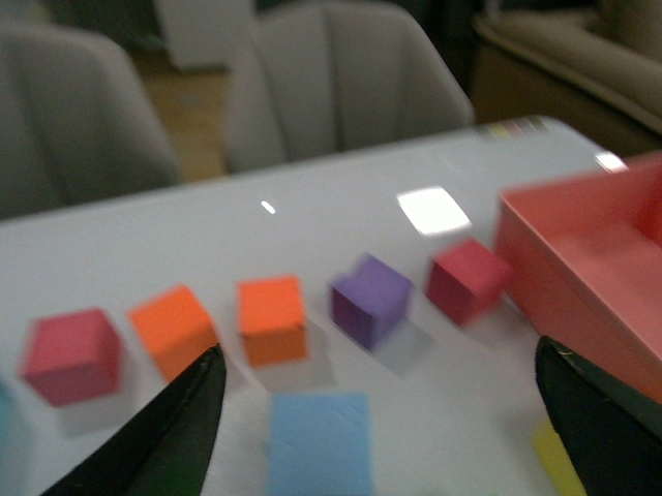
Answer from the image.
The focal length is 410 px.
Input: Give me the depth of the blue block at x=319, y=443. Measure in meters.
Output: About 0.278 m.
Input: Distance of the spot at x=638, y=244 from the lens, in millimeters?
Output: About 504 mm.
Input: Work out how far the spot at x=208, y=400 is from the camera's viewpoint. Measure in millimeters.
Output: About 89 mm.
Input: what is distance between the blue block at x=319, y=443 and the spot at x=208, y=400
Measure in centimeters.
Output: About 21.3 cm.
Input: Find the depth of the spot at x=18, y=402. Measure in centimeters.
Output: About 36.2 cm.
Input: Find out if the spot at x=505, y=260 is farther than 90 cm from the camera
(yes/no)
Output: No.
